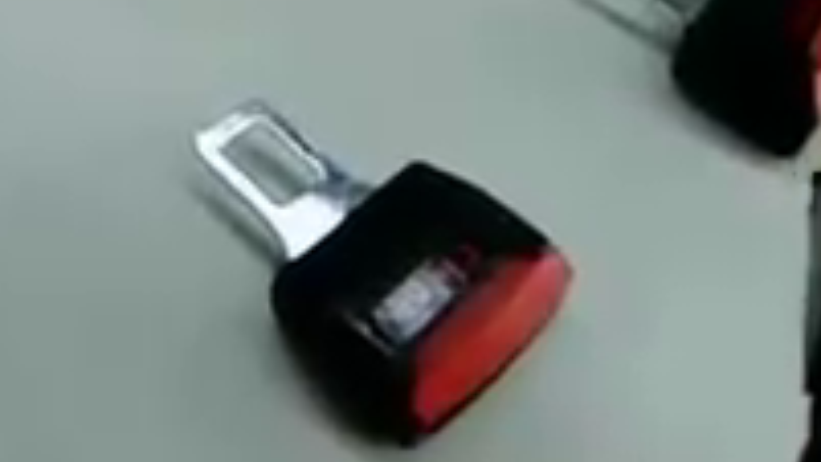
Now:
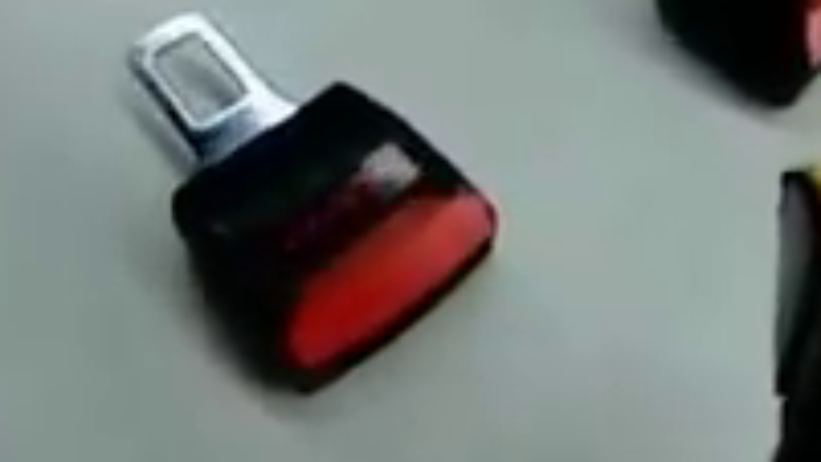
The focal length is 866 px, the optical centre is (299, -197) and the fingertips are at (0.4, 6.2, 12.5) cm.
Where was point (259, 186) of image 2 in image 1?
[358, 265]
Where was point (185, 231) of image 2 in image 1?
[294, 311]
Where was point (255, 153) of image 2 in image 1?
[347, 234]
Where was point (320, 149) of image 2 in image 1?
[409, 225]
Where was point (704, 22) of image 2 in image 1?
[717, 87]
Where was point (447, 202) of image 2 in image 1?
[534, 264]
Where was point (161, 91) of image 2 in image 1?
[234, 180]
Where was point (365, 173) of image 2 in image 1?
[458, 244]
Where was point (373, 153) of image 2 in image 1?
[462, 224]
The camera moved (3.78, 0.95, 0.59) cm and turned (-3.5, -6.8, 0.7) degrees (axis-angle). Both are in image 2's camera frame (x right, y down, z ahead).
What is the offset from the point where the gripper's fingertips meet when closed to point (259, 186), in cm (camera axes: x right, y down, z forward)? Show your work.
In image 1: (358, 265)
Lens distortion: noticeable, but triangulation still works here
Corrected for the turn = (358, 265) rotated by (3.5, 6.8, -0.7) degrees = (465, 204)
Disparity in x = 465 - 259 = 206 px
Pixels from centre = 465 - 299 = 166 px
Depth = (focal length * move right - pixels from centre * move ahead) / disparity = (866 * 3.78 - 166 * 0.59) / 206 = (3273.48 - 97.94) / 206 = 3175.54 / 206 = 15.4 cm
Right of the camera ~ -0.8 cm
Down from the camera ~ 7.3 cm
Offset = (right, down, depth) - fingertips = (-0.8, 7.3, 15.4) - (0.4, 6.2, 12.5) = (-1.2, 1.1, 2.9) cm
Would the fingertips close on that exact spot? no
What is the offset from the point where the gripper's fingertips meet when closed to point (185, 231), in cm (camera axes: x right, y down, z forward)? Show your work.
In image 1: (294, 311)
Lens distortion: noticeable, but triangulation still works here
Corrected for the turn = (294, 311) rotated by (3.5, 6.8, -0.7) degrees = (401, 245)
Disparity in x = 401 - 185 = 216 px
Pixels from centre = 401 - 299 = 102 px
Depth = (focal length * move right - pixels from centre * move ahead) / disparity = (866 * 3.78 - 102 * 0.59) / 216 = (3273.48 - 60.18) / 216 = 3213.3 / 216 = 14.9 cm
Right of the camera ~ -2.2 cm
Down from the camera ~ 8.1 cm
Offset = (right, down, depth) - fingertips = (-2.2, 8.1, 14.9) - (0.4, 6.2, 12.5) = (-2.6, 1.9, 2.4) cm
Would the fingertips close on that exact spot? no
